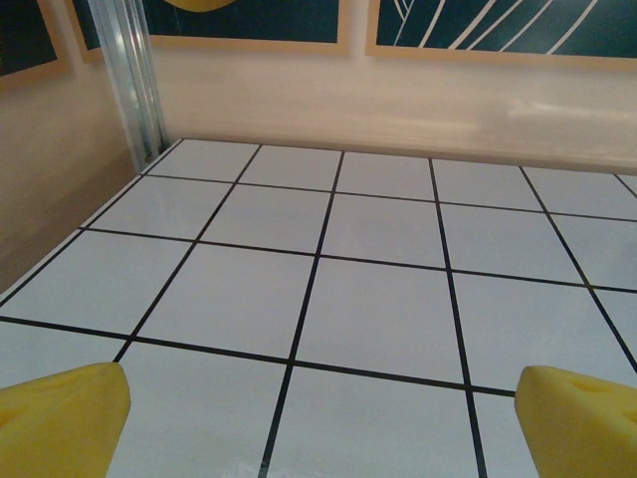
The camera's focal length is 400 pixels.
- Depth-wise, which is further back, pixel x=210, y=107 or pixel x=317, y=338?
[a] pixel x=317, y=338
[b] pixel x=210, y=107
- b
- So how far away from us is pixel x=128, y=289 in this picture?
[a] 10.8 in
[b] 7.4 in
[c] 5.0 in
- a
- Of pixel x=139, y=215 and pixel x=195, y=32, which one is farther from the camera?
[a] pixel x=195, y=32
[b] pixel x=139, y=215
- a
- Depth ordering question: pixel x=130, y=127 in front of pixel x=526, y=414 relative to the camera?
[a] No
[b] Yes
- a
- Estimate the true distance between pixel x=195, y=32 and pixel x=130, y=127.
[a] 5.4 in
[b] 2.8 in
- a
